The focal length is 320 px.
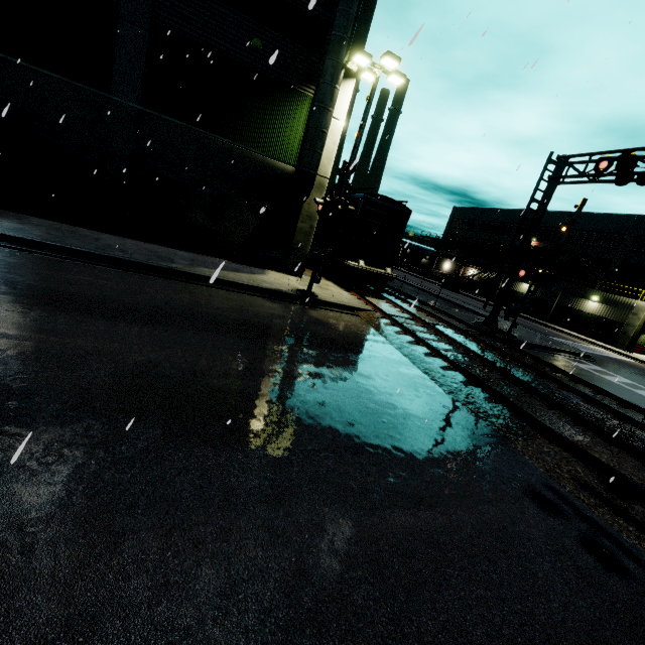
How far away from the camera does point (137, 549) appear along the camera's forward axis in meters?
2.61

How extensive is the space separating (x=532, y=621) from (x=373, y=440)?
2524 millimetres

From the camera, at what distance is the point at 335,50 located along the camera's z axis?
12.6 m

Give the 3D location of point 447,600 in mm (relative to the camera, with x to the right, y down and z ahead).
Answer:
(1150, 2544, 2955)

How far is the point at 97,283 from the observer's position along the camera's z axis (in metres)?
8.15

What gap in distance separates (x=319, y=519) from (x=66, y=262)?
986 cm

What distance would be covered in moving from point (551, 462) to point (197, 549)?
20.3 ft

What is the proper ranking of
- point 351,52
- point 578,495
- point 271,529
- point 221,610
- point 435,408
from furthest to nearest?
point 351,52
point 435,408
point 578,495
point 271,529
point 221,610

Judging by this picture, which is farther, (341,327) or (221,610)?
(341,327)

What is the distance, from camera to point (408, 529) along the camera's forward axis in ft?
11.8

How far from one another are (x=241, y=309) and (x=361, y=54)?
473 inches

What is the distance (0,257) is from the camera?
26.1 ft

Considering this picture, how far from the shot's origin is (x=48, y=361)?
15.1ft

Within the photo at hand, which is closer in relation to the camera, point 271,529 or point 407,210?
point 271,529

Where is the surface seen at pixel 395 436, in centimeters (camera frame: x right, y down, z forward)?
(121, 189, 533)

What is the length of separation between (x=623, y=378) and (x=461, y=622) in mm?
20985

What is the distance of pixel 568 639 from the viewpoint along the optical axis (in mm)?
2930

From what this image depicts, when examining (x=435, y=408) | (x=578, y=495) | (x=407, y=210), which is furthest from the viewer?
(x=407, y=210)

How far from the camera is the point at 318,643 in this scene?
237 centimetres

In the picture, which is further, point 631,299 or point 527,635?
point 631,299

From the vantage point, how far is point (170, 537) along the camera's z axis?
278 cm

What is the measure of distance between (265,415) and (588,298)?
139ft

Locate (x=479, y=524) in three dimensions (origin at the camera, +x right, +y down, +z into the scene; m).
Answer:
(1.93, 2.49, 3.98)
